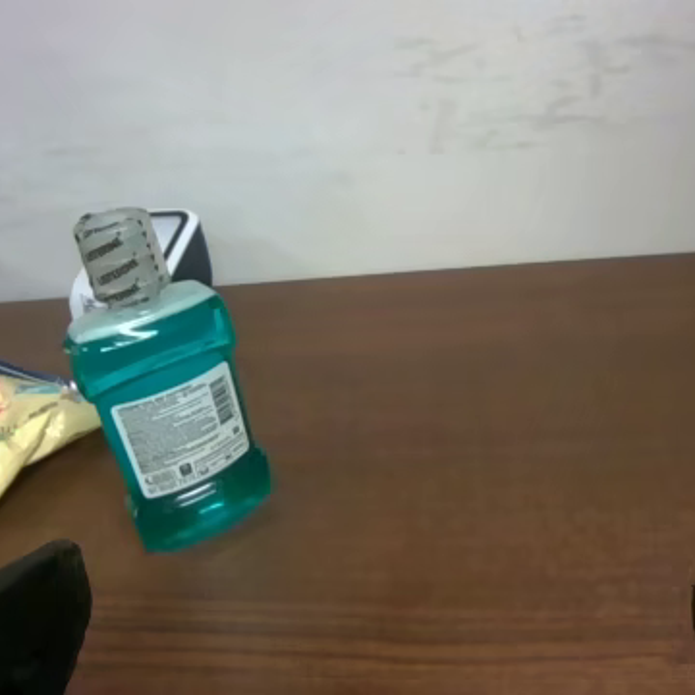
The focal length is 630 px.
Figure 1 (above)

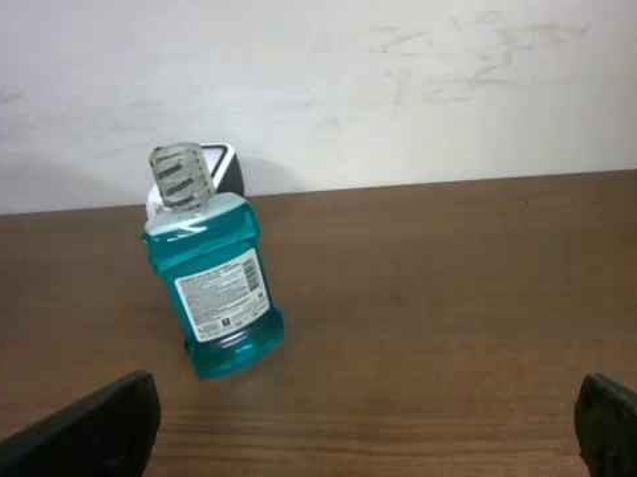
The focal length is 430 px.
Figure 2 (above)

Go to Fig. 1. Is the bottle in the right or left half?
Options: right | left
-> left
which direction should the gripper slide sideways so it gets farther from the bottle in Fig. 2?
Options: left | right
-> right
